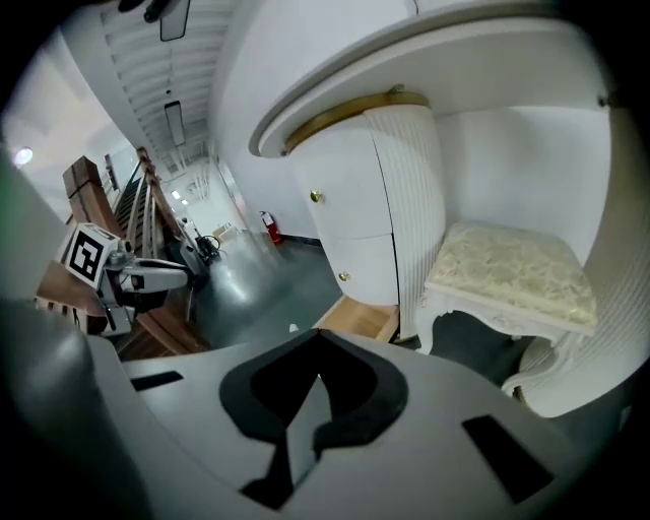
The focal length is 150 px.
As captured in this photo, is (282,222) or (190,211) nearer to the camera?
(282,222)

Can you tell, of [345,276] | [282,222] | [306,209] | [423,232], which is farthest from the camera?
[282,222]

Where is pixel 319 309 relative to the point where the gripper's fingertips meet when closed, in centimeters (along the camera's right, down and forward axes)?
(-1.9, 24.8, 76.2)

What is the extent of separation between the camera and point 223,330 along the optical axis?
3.095ft

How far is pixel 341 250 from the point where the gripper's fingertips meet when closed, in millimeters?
289

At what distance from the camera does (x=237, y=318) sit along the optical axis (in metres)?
1.027

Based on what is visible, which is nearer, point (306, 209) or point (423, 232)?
point (423, 232)

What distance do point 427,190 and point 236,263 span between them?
2355 millimetres

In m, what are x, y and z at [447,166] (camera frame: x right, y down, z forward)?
(0.383, -0.285, 0.358)

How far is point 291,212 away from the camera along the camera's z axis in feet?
5.111

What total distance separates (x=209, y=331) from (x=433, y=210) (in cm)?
147.8

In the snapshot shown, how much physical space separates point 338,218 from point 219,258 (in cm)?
310.6

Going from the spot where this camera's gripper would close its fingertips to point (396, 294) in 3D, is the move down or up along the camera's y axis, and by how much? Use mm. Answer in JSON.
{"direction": "down", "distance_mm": 46}

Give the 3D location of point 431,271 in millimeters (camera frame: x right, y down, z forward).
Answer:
(221, 29, 278)

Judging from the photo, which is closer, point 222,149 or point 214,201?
point 222,149

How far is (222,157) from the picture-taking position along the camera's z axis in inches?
88.72

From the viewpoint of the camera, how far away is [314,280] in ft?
3.670

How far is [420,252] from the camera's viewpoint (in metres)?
0.325

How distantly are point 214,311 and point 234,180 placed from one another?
2360mm

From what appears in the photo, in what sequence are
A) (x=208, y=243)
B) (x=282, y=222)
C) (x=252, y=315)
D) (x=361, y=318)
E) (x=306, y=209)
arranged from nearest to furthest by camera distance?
(x=361, y=318) → (x=252, y=315) → (x=306, y=209) → (x=282, y=222) → (x=208, y=243)

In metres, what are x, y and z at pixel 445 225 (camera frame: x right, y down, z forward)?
(0.313, -0.082, 0.332)

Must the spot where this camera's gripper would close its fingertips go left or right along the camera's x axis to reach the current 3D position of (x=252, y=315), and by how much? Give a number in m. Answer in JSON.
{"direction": "left", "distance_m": 0.507}

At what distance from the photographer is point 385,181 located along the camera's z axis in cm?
24.9

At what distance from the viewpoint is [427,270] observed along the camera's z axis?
1.169 feet

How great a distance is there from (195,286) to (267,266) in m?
1.089

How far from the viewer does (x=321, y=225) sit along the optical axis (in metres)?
0.384

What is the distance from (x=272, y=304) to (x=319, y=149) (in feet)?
3.368
